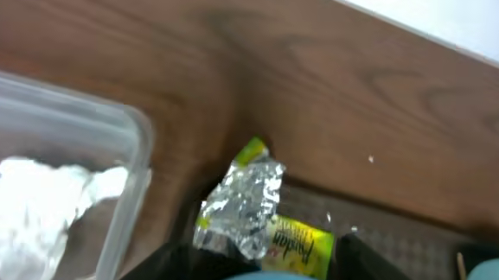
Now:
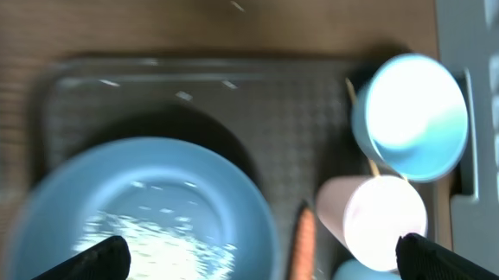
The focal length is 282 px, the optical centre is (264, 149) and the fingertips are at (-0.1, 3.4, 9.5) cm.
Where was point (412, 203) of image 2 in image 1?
out of view
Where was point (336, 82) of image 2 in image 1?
[446, 251]
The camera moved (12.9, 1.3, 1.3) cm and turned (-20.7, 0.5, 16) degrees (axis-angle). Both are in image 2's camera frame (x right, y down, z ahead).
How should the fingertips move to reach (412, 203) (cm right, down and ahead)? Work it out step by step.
In image 1: out of view, so can't triangulate
Depth by eye ~ 23.7 cm
Right of the camera = (x - centre x) * depth / focal length = (412 - 264) * 23.7 / 282 = 12.4 cm
Down from the camera = (y - centre y) * depth / focal length = (203 - 149) * 23.7 / 282 = 4.5 cm
Offset = (right, down, depth) - fingertips = (12.4, 4.5, 23.7) - (-0.1, 3.4, 9.5) = (12.5, 1.1, 14.2) cm
Would closing now pinch that exact spot? no
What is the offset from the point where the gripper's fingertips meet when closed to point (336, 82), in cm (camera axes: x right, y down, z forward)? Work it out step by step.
In image 1: (446, 251)
Lens distortion: small
Without the rotation = (446, 251) rotated by (20.7, -0.5, -16) degrees = (444, 95)
Disparity in x = 444 - 336 = 108 px
Pixels from centre = 444 - 264 = 180 px
Depth = (focal length * move right - pixels from centre * move ahead) / disparity = (282 * 12.9 - 180 * 1.3) / 108 = (3637.8 - 234) / 108 = 3403.8 / 108 = 31.5 cm
Right of the camera ~ 8.2 cm
Down from the camera ~ -7.6 cm
Offset = (right, down, depth) - fingertips = (8.2, -7.6, 31.5) - (-0.1, 3.4, 9.5) = (8.3, -11.0, 22.0) cm
Would closing now pinch that exact spot? no
